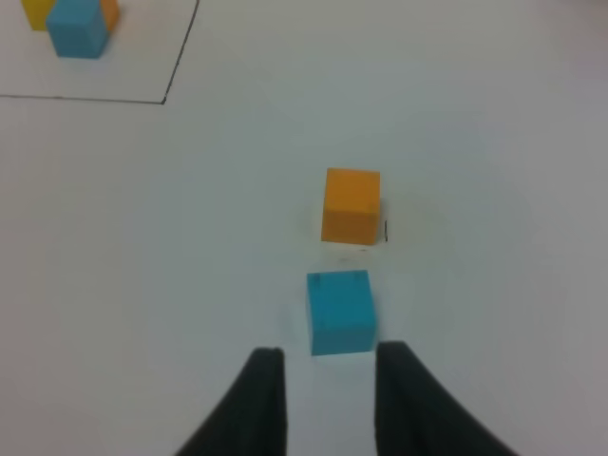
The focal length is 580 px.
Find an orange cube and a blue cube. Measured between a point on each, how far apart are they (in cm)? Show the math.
Orange cube: at (351, 208), depth ≈ 40.3 cm
Blue cube: at (340, 303), depth ≈ 36.0 cm
Gap in the image plane ≈ 6.2 cm
Depth gap = 40.3 - 36.0 = 4.3 cm
Total distance = sqrt(gap in the image plane^2 + depth gap^2) = sqrt(6.2^2 + 4.3^2) = 7.5 cm
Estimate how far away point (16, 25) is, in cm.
58.8
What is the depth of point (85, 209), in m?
0.443
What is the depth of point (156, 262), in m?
0.416
